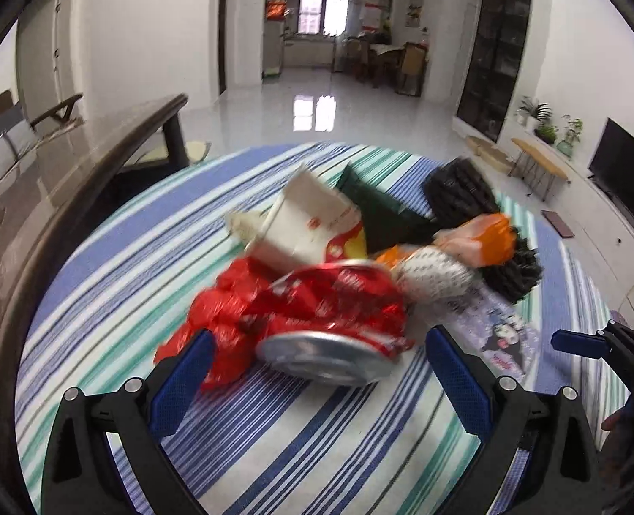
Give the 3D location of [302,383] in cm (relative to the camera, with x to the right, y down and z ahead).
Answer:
(-0.8, 7.2, 13.6)

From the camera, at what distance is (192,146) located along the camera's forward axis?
88.5cm

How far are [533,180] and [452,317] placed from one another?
2.264 m

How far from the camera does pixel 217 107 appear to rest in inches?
83.63

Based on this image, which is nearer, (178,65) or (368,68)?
(178,65)

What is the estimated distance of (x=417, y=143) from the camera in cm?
173.6

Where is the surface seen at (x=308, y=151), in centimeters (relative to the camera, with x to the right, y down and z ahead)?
(-1.3, -15.1, 34.7)

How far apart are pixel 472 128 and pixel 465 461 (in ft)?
9.800

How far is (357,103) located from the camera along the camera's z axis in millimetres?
2491

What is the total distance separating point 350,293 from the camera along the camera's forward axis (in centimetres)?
11.5

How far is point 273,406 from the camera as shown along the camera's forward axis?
0.125m

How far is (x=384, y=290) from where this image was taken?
119 mm

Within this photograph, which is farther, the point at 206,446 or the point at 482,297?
the point at 482,297

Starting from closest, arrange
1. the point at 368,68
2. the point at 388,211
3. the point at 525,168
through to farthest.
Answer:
the point at 388,211 → the point at 525,168 → the point at 368,68

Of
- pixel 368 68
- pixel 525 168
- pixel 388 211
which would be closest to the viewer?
pixel 388 211

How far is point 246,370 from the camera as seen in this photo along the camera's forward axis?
0.136m

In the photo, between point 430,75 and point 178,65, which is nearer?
point 178,65

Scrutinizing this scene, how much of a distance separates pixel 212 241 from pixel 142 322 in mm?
93

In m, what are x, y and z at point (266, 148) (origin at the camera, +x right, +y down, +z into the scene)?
(-0.074, -0.159, 0.349)

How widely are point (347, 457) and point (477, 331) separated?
10.2 cm

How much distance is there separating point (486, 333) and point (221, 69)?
3626 mm

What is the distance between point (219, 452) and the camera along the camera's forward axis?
0.102 metres

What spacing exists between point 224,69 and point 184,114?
4.138 feet
